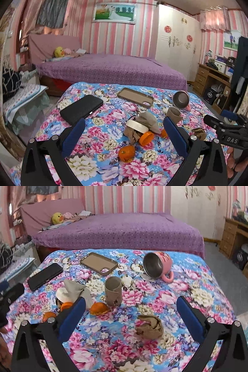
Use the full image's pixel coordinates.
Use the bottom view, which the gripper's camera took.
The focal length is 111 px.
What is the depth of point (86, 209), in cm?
263.0
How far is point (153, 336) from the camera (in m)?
0.153
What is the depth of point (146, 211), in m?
2.572
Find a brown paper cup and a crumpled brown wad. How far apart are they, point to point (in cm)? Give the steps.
Brown paper cup: at (113, 291), depth ≈ 21.0 cm
Crumpled brown wad: at (149, 327), depth ≈ 16.1 cm
Difference in the image plane ≈ 8.2 cm
Depth difference = 21.0 - 16.1 = 4.9 cm
Distance = sqrt(difference in the image plane^2 + depth difference^2) = sqrt(8.2^2 + 4.9^2) = 9.6 cm
